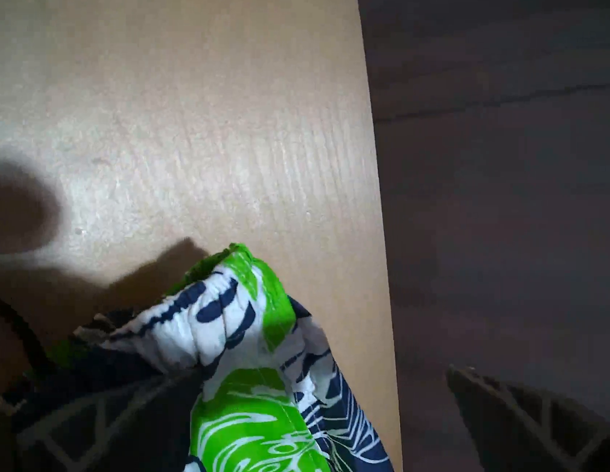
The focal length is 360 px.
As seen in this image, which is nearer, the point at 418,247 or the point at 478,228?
the point at 478,228

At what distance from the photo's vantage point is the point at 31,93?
0.123 m

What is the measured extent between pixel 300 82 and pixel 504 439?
0.694 ft

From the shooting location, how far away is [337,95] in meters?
0.245

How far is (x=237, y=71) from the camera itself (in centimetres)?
18.8

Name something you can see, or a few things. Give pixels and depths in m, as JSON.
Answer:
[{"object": "gathered waistband", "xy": [213, 318], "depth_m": 0.116}]

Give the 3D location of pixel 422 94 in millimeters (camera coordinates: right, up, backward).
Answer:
(246, 304, -740)

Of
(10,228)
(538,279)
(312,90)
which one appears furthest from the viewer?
(538,279)

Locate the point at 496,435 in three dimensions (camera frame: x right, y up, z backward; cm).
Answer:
(4.7, -4.8, -7.5)

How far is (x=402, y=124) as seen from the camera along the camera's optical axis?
0.792 m

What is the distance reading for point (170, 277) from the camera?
165 mm

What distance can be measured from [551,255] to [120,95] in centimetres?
74.3

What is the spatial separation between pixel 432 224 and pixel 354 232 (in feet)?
1.959

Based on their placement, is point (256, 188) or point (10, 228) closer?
point (10, 228)

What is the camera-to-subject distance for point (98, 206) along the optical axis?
0.143 metres

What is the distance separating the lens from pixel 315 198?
23.1cm

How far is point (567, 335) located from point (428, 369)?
0.371 meters

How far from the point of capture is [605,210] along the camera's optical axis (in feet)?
1.798
